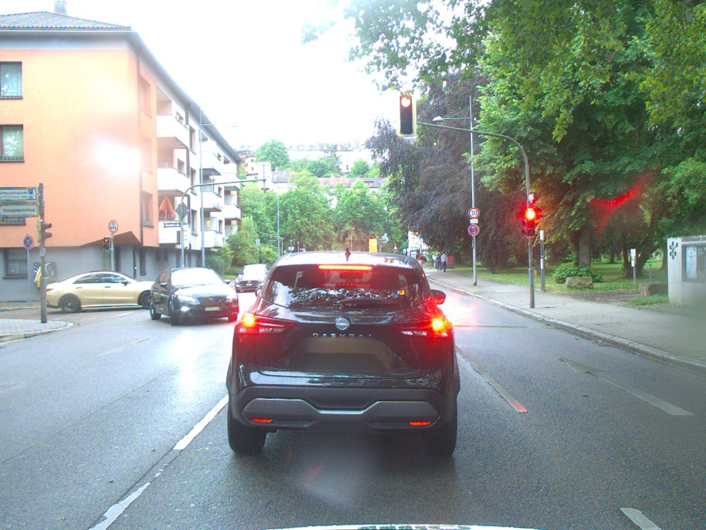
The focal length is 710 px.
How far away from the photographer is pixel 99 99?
110 ft

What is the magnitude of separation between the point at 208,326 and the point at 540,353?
9426mm

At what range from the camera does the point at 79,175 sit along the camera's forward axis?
33.6 m

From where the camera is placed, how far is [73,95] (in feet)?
110

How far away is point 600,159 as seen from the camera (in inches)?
1288

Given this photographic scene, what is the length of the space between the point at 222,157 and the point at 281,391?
61.3 m

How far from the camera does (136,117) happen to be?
34.9 metres

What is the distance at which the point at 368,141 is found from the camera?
64.3 metres

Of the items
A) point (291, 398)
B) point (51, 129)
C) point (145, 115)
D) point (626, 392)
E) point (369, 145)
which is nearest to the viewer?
point (291, 398)

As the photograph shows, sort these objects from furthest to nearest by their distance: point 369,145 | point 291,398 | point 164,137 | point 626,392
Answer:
point 369,145 > point 164,137 > point 626,392 > point 291,398

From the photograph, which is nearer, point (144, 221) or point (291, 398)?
point (291, 398)

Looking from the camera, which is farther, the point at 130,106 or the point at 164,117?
the point at 164,117

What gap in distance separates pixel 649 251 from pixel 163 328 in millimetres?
26970

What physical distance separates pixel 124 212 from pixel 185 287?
16.6m

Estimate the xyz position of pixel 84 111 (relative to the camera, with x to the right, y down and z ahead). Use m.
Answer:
(-12.51, -6.84, 33.61)

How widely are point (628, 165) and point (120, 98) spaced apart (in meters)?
23.3

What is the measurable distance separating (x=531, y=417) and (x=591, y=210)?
89.9 ft

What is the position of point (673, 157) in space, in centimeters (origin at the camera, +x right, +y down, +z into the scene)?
(1437, -461, 3145)

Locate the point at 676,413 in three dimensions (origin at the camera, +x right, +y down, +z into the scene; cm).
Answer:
(340, 148, 739)

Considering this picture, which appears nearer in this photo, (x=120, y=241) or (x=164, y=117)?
(x=120, y=241)

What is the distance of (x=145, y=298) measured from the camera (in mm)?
26666

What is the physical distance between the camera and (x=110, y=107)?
3364 cm

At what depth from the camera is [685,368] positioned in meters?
10.7
